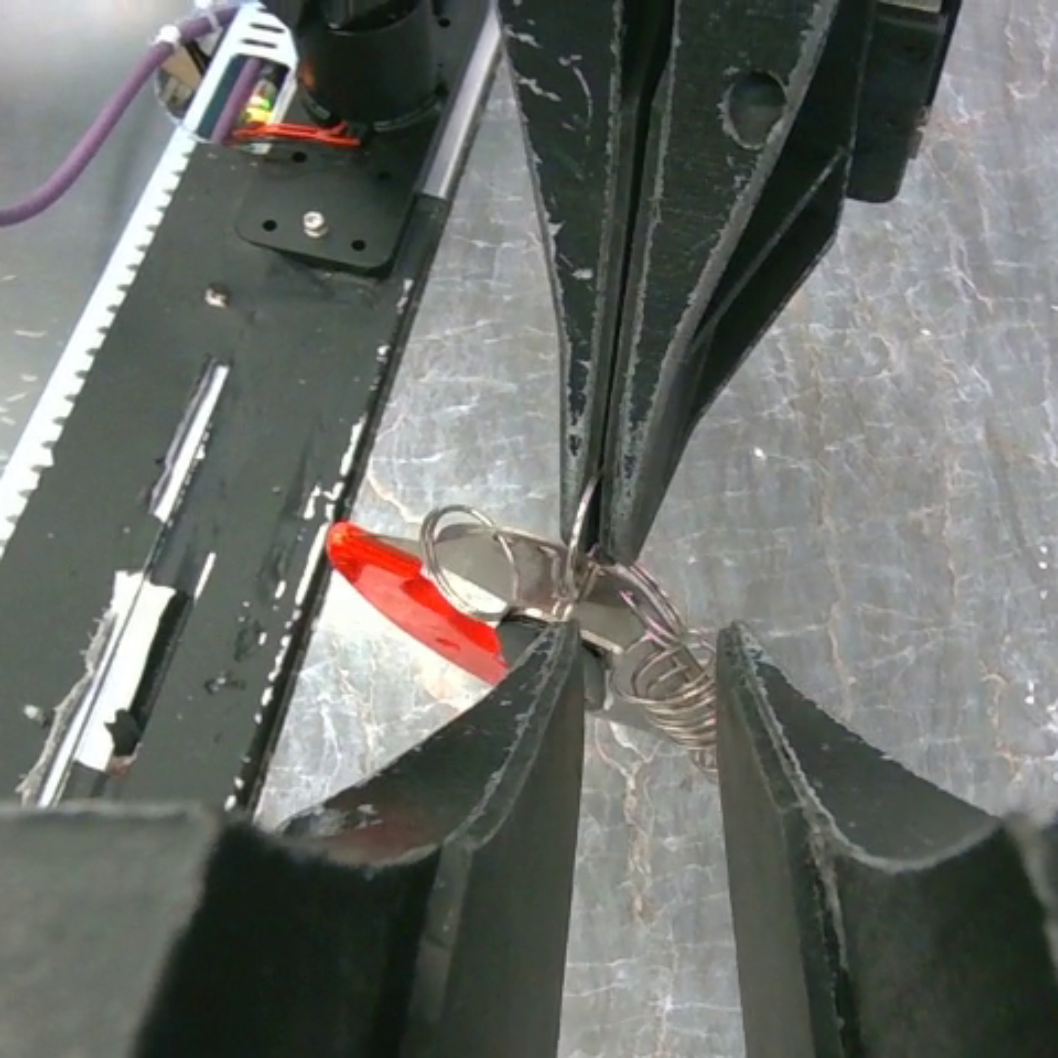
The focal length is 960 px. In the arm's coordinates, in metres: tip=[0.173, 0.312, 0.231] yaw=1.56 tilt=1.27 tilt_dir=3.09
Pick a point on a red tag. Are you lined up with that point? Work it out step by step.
Red tag: at (380, 571)
Spot straight below the gripper: (633, 671)
Offset right in the picture ≈ -0.051 m
Offset up in the picture ≈ 0.027 m
Picture right, in the arm's axes = (cos(yaw), sin(yaw)) = (cos(1.56), sin(1.56)) = (0.011, 1.000)
Picture up, in the arm's axes = (-sin(yaw), cos(yaw)) = (-1.000, 0.011)
Move = offset right · picture right + offset up · picture up = -0.051 · (0.011, 1.000) + 0.027 · (-1.000, 0.011) = (-0.028, -0.051) m
New position = tip + move = (0.173, 0.312) + (-0.028, -0.051) = (0.145, 0.261) m
Distance to move = √((-0.028)² + (-0.051)²) = 0.058 m
Lined up (within 0.02 m)? 0.058 ≥ 0.02, so no
